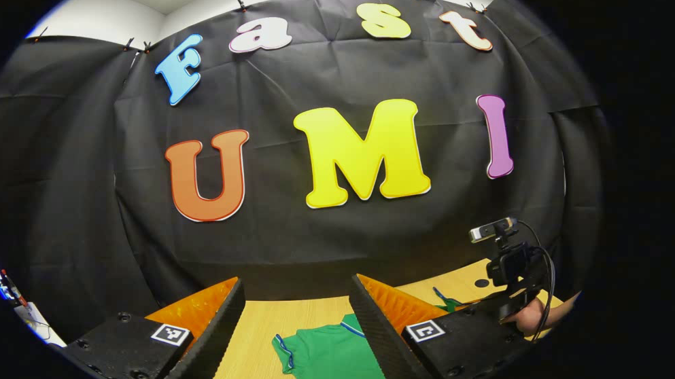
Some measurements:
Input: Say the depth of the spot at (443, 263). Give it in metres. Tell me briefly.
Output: The spot at (443, 263) is at a depth of 0.653 metres.
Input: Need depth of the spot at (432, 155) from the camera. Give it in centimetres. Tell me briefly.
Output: The camera sees the spot at (432, 155) at a depth of 61.7 centimetres.
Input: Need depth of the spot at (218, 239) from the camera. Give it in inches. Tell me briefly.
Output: The spot at (218, 239) is at a depth of 23.3 inches.
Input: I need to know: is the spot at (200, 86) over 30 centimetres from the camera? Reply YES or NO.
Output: YES.
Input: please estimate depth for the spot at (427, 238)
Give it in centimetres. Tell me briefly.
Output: The range from the camera to the spot at (427, 238) is 62.2 centimetres.
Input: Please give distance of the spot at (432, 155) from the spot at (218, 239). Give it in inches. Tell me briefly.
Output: The real-world distance between the spot at (432, 155) and the spot at (218, 239) is approximately 28.7 inches.
